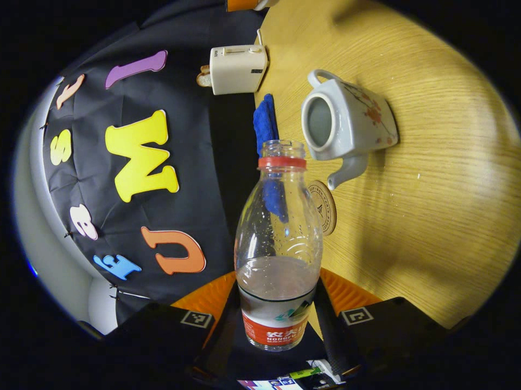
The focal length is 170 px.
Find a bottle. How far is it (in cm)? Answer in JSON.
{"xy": [278, 245], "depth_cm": 8.7}
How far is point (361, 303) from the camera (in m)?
0.073
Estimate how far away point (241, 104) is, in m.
0.504
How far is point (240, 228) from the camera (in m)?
0.095
